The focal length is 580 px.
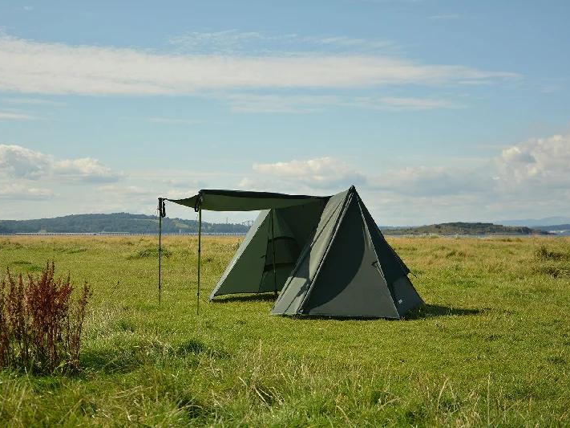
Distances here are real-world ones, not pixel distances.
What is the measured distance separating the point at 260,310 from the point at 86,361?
643 centimetres

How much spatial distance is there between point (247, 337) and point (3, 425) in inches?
217

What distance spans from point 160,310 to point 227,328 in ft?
8.41

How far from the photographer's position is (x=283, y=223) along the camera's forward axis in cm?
1517

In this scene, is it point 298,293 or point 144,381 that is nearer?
point 144,381

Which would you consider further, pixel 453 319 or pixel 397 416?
pixel 453 319

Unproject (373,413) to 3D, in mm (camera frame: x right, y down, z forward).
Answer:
(807, 1810, 5281)

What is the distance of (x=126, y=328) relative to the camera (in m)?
9.77

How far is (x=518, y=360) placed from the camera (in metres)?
8.49

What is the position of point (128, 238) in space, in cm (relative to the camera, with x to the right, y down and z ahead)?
(-1402, 223, 5275)

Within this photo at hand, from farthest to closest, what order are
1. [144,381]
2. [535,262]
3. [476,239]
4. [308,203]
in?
1. [476,239]
2. [535,262]
3. [308,203]
4. [144,381]

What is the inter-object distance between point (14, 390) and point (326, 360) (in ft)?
13.3

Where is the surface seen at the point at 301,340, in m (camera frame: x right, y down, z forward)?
(0.29, 2.14, 9.91)

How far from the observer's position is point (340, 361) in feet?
26.9

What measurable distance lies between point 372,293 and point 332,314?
0.93 meters

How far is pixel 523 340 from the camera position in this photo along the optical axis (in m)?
9.85

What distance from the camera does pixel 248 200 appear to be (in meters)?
12.6

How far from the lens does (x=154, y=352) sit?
23.9 ft

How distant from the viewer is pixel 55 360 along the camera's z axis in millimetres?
6583

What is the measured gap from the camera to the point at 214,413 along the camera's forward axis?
206 inches

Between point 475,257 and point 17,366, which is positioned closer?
point 17,366

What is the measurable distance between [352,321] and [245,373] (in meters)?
5.55

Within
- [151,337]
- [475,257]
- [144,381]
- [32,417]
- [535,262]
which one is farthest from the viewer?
[475,257]
